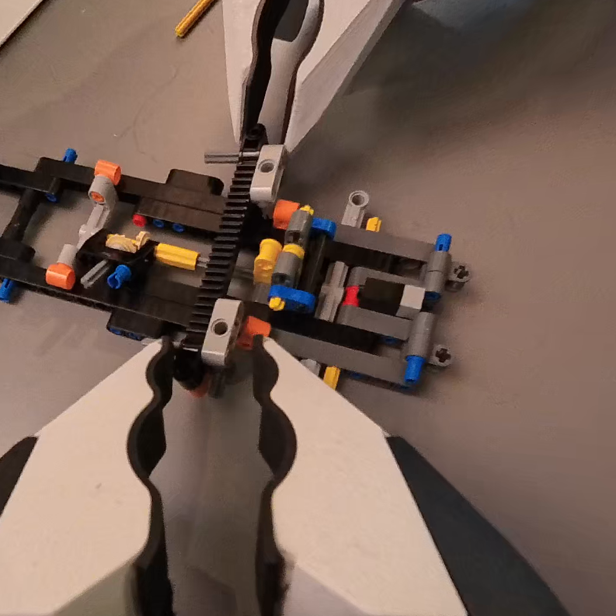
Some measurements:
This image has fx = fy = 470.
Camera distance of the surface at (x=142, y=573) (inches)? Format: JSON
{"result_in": 2.4}
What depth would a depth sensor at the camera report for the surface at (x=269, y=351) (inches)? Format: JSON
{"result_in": 4.7}
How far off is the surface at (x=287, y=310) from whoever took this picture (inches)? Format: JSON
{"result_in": 6.7}
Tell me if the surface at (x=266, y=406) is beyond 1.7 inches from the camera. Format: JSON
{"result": true}
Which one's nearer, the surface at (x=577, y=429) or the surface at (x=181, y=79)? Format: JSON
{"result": "surface at (x=577, y=429)"}
